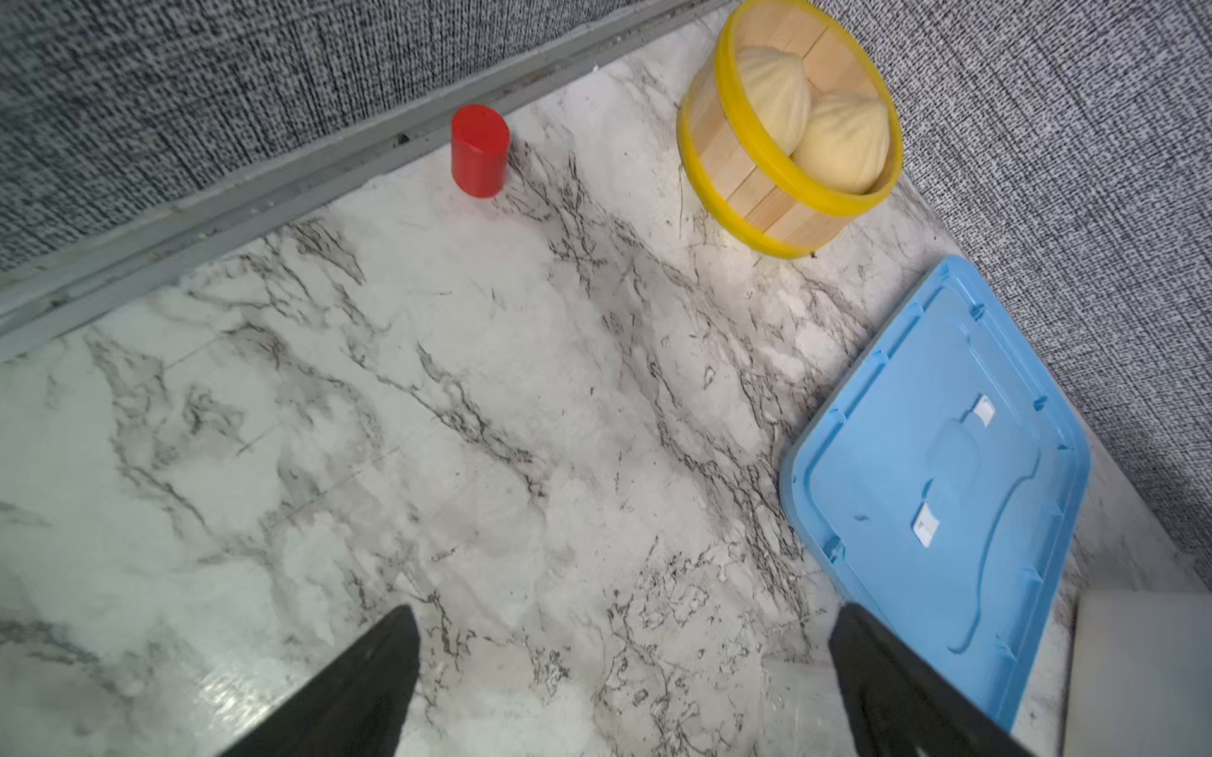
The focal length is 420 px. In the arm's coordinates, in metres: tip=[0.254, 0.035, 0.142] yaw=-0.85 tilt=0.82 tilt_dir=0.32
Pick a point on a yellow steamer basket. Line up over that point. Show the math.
Yellow steamer basket: at (755, 190)
Where the gripper would land: (517, 565)
Error right in the picture: about 0.140 m
Error up in the picture: about 0.223 m
Picture right, in the arm's axes = (cos(yaw), sin(yaw)) = (cos(-0.85), sin(-0.85)) = (0.660, -0.751)
Picture up, in the arm's axes = (-sin(yaw), cos(yaw)) = (0.751, 0.660)
Move = error right * picture right + error up * picture up = 0.140 * (0.660, -0.751) + 0.223 * (0.751, 0.660) = (0.260, 0.042) m
Target = tip + move = (0.254, 0.035) + (0.260, 0.042) = (0.514, 0.077) m
Length of the move = sqrt(0.260^2 + 0.042^2) = 0.263 m
Lined up already (within 0.02 m)? 0.263 >= 0.02, so no
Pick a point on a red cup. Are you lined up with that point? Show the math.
Red cup: at (477, 127)
Where the gripper would land: (517, 565)
Error right in the picture: about -0.039 m
Error up in the picture: about 0.209 m
Picture right, in the arm's axes = (cos(yaw), sin(yaw)) = (cos(-0.85), sin(-0.85)) = (0.660, -0.751)
Picture up, in the arm's axes = (-sin(yaw), cos(yaw)) = (0.751, 0.660)
Move = error right * picture right + error up * picture up = -0.039 * (0.660, -0.751) + 0.209 * (0.751, 0.660) = (0.131, 0.167) m
Target = tip + move = (0.254, 0.035) + (0.131, 0.167) = (0.385, 0.202) m
Length of the move = sqrt(0.131^2 + 0.167^2) = 0.212 m
Lined up (within 0.02 m)? 0.212 >= 0.02, so no
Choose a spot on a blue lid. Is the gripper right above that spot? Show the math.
Blue lid: at (936, 469)
Where the gripper would land: (517, 565)
Error right in the picture: about 0.329 m
Error up in the picture: about 0.055 m
Picture right, in the arm's axes = (cos(yaw), sin(yaw)) = (cos(-0.85), sin(-0.85)) = (0.660, -0.751)
Picture up, in the arm's axes = (-sin(yaw), cos(yaw)) = (0.751, 0.660)
Move = error right * picture right + error up * picture up = 0.329 * (0.660, -0.751) + 0.055 * (0.751, 0.660) = (0.258, -0.211) m
Target = tip + move = (0.254, 0.035) + (0.258, -0.211) = (0.512, -0.176) m
Length of the move = sqrt(0.258^2 + (-0.211)^2) = 0.333 m
Lined up (within 0.02 m)? 0.333 >= 0.02, so no
